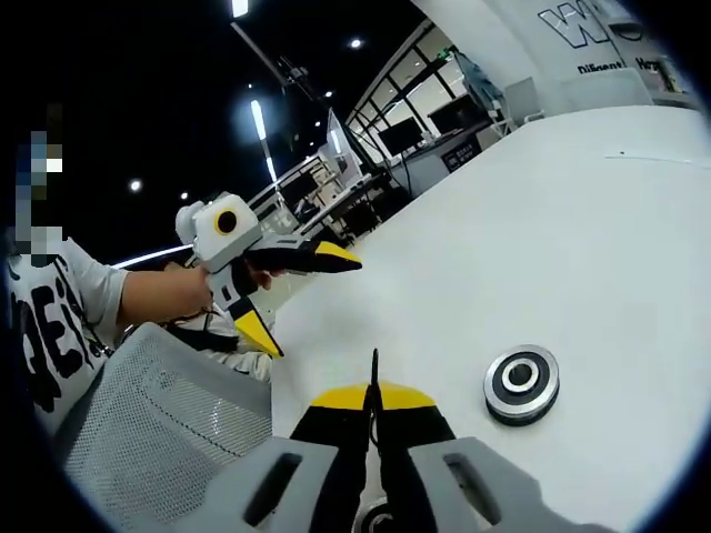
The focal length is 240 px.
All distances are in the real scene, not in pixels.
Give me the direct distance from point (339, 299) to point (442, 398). 0.251 m.
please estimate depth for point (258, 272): 0.264 m.
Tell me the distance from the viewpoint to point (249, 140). 3.062 m.
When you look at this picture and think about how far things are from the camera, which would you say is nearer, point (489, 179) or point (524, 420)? Point (524, 420).
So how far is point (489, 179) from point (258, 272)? 0.441 m.
